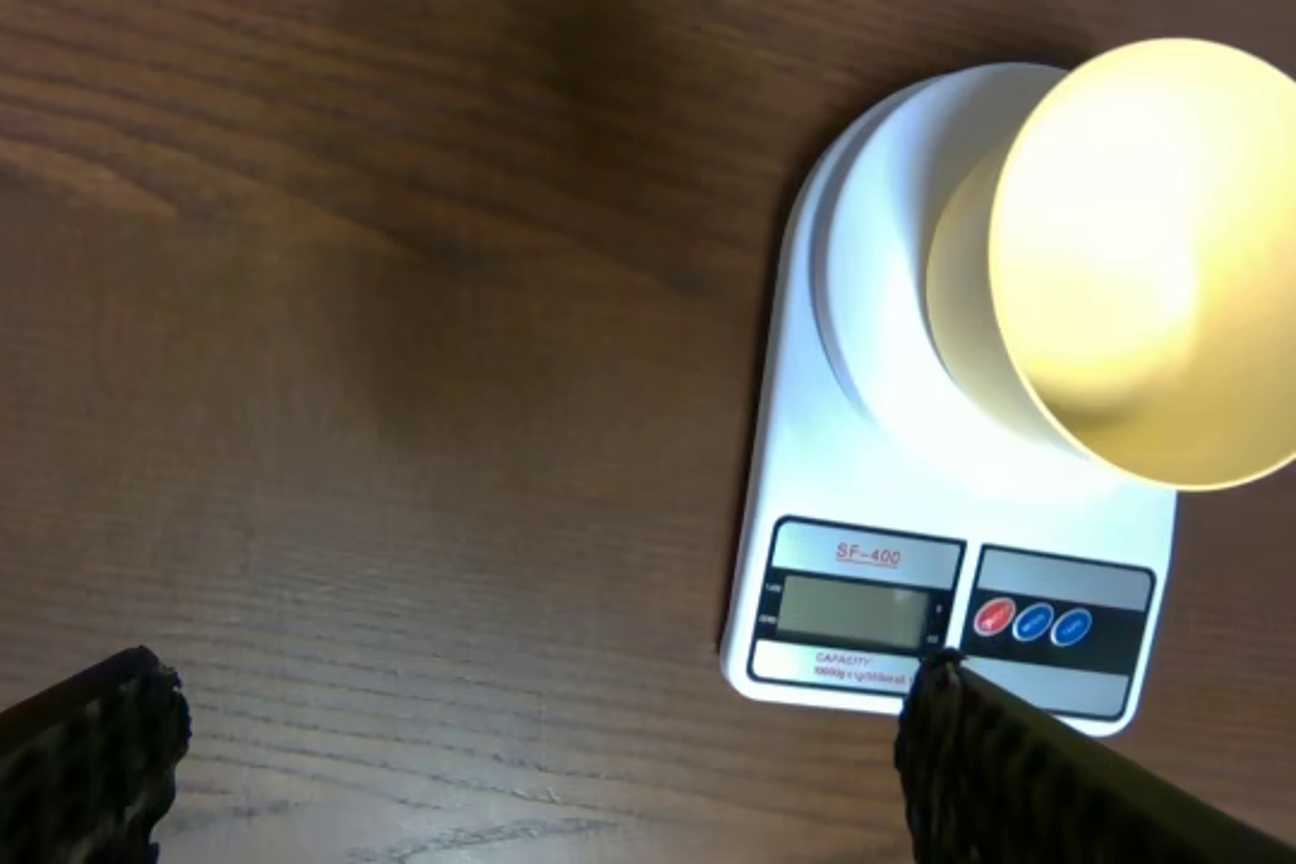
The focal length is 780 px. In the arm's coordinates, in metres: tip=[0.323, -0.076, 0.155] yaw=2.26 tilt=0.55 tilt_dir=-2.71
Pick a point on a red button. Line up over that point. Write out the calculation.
Red button: pixel (992, 620)
Where the gripper would land: (472, 569)
Offset right in the image: about 0.173 m
Offset up in the image: about -0.017 m
Image right, in the arm's axes = (cos(yaw), sin(yaw)) = (cos(2.26), sin(2.26)) = (-0.636, 0.772)
Image up, in the arm's axes = (-sin(yaw), cos(yaw)) = (-0.772, -0.636)
Move = offset right * image right + offset up * image up = 0.173 * (-0.636, 0.772) + (-0.017) * (-0.772, -0.636) = (-0.097, 0.144) m
Goal = tip + move = (0.323, -0.076) + (-0.097, 0.144) = (0.226, 0.068) m
Length of the move = sqrt((-0.097)^2 + 0.144^2) = 0.174 m
Lined up already (within 0.02 m)? 0.174 >= 0.02, so no
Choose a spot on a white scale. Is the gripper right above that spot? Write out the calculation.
White scale: pixel (922, 517)
Where the gripper would land: (472, 569)
Offset right in the image: about 0.145 m
Offset up in the image: about 0.018 m
Image right, in the arm's axes = (cos(yaw), sin(yaw)) = (cos(2.26), sin(2.26)) = (-0.636, 0.772)
Image up, in the arm's axes = (-sin(yaw), cos(yaw)) = (-0.772, -0.636)
Move = offset right * image right + offset up * image up = 0.145 * (-0.636, 0.772) + 0.018 * (-0.772, -0.636) = (-0.106, 0.100) m
Goal = tip + move = (0.323, -0.076) + (-0.106, 0.100) = (0.217, 0.024) m
Length of the move = sqrt((-0.106)^2 + 0.100^2) = 0.146 m
Lined up (within 0.02 m)? 0.146 >= 0.02, so no
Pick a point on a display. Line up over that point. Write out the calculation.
Display: pixel (848, 610)
Where the gripper would land: (472, 569)
Offset right in the image: about 0.121 m
Offset up in the image: about -0.013 m
Image right, in the arm's axes = (cos(yaw), sin(yaw)) = (cos(2.26), sin(2.26)) = (-0.636, 0.772)
Image up, in the arm's axes = (-sin(yaw), cos(yaw)) = (-0.772, -0.636)
Move = offset right * image right + offset up * image up = 0.121 * (-0.636, 0.772) + (-0.013) * (-0.772, -0.636) = (-0.067, 0.102) m
Goal = tip + move = (0.323, -0.076) + (-0.067, 0.102) = (0.256, 0.026) m
Length of the move = sqrt((-0.067)^2 + 0.102^2) = 0.122 m
Lined up already (within 0.02 m)? 0.122 >= 0.02, so no
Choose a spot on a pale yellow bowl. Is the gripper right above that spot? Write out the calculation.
Pale yellow bowl: pixel (1119, 277)
Where the gripper would land: (472, 569)
Offset right in the image: about 0.202 m
Offset up in the image: about 0.095 m
Image right, in the arm's axes = (cos(yaw), sin(yaw)) = (cos(2.26), sin(2.26)) = (-0.636, 0.772)
Image up, in the arm's axes = (-sin(yaw), cos(yaw)) = (-0.772, -0.636)
Move = offset right * image right + offset up * image up = 0.202 * (-0.636, 0.772) + 0.095 * (-0.772, -0.636) = (-0.202, 0.096) m
Goal = tip + move = (0.323, -0.076) + (-0.202, 0.096) = (0.121, 0.020) m
Length of the move = sqrt((-0.202)^2 + 0.096^2) = 0.224 m
Lined up (within 0.02 m)? 0.224 >= 0.02, so no
